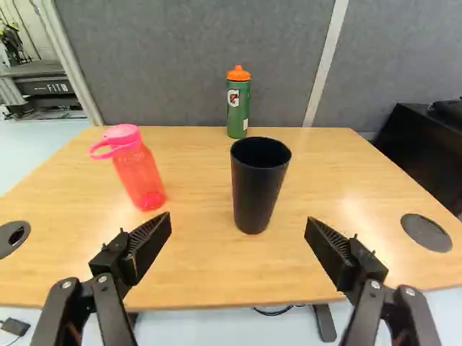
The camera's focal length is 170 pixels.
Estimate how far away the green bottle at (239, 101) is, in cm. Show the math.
Actual span ≈ 6.9 cm
Edges: (227, 101), (249, 101)
Span in the image = 249 − 227 = 22 px
Depth = focal length × actual span ÷ span in the image = 170 × 6.9 ÷ 22 = 53.3 cm
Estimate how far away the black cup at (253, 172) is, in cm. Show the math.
Actual span ≈ 16.5 cm
Edges: (236, 224), (265, 137)
Span in the image = √((265 − 236)² + (224 − 137)²) = 92 px
Depth = focal length × actual span ÷ span in the image = 170 × 16.5 ÷ 92 = 30.5 cm
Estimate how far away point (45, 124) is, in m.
2.253
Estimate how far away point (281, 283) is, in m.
0.270
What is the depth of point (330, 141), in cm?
62.6
